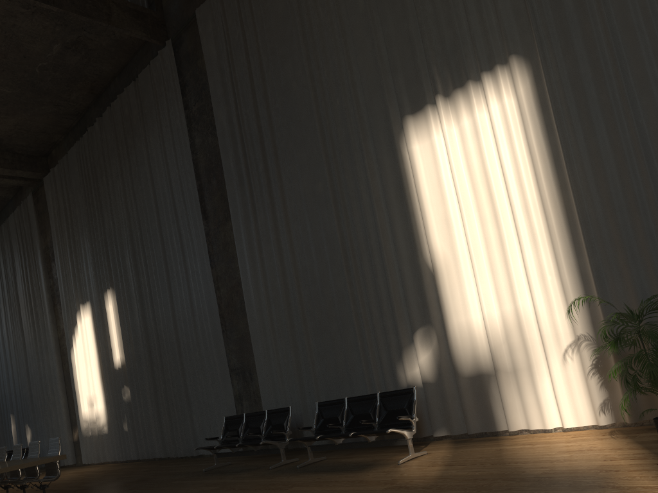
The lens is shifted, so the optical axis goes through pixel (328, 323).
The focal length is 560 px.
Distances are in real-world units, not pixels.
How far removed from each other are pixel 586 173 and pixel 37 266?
54.8ft

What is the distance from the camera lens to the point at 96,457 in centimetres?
1542

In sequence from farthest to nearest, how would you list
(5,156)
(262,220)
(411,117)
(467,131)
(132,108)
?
(5,156)
(132,108)
(262,220)
(411,117)
(467,131)

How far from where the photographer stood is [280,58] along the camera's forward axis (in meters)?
9.44

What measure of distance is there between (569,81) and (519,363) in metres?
3.24

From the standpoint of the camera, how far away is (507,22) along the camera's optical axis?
21.9 ft

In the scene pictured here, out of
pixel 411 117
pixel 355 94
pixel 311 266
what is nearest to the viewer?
pixel 411 117

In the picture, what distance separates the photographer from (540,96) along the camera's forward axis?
6.48 m

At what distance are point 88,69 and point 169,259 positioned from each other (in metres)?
5.22

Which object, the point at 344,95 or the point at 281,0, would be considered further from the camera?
the point at 281,0

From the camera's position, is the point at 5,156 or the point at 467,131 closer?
the point at 467,131

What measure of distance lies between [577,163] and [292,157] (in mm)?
4724

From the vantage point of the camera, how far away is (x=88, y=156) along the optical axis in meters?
14.7

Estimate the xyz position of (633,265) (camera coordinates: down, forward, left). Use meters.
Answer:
(-0.60, 5.86, -3.16)

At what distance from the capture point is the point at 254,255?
10291 mm

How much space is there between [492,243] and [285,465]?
4.30 m

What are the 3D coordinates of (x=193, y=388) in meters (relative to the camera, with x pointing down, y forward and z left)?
(1.39, 11.86, 2.84)

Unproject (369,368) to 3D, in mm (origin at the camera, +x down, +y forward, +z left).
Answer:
(684, 8512, -615)

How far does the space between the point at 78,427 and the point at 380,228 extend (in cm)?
1217

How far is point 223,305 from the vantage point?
36.9 feet

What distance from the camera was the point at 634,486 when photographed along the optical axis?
385cm

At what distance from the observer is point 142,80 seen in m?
12.7

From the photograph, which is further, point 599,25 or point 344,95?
point 344,95
